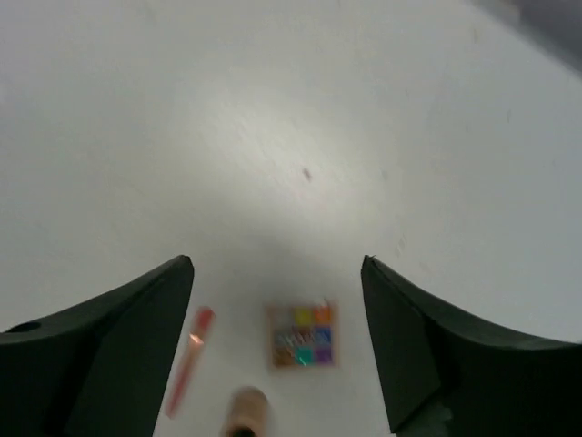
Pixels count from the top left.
The gripper needs to line up with the tan bottle; what side-to-side move does that take?
(A) 0.030 m left (B) 0.030 m right
Answer:
A
The gripper needs to line up with the multicolour palette; what side-to-side move does that take?
Answer:
0.017 m right
how far ahead of the gripper tips is the multicolour palette along its axis
(A) 0.055 m (B) 0.116 m
Answer:
A
